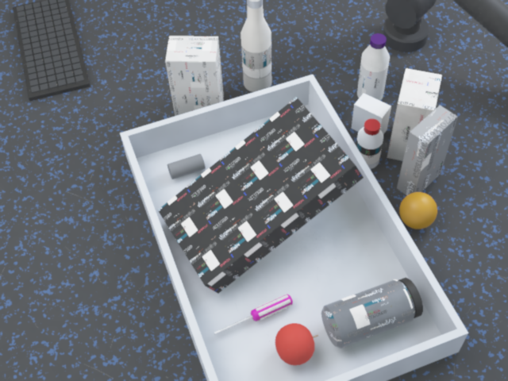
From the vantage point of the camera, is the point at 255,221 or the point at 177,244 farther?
the point at 177,244

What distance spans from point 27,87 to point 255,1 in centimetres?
53.7

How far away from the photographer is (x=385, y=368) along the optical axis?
111.6 centimetres

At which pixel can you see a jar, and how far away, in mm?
(371, 312), 1157 mm

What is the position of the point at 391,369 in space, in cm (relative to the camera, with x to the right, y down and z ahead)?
(21.4, 27.9, 113.1)

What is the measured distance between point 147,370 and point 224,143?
485mm

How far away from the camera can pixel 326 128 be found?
1442 millimetres

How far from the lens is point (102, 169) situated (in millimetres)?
1429

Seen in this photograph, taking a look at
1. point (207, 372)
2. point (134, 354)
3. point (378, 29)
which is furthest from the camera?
point (378, 29)

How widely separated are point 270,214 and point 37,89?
0.633m

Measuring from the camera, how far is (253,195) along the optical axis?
1241mm

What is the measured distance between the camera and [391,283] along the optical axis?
1.190 meters

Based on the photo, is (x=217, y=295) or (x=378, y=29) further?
(x=378, y=29)

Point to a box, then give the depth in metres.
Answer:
[258,195], 1.237 metres

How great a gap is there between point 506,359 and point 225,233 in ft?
1.657

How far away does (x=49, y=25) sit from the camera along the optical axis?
1.648m

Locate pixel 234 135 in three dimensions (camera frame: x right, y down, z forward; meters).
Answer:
(-0.039, -0.111, 1.466)

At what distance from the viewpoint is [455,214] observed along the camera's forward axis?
1345 millimetres

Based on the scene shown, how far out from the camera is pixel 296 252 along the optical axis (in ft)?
4.284
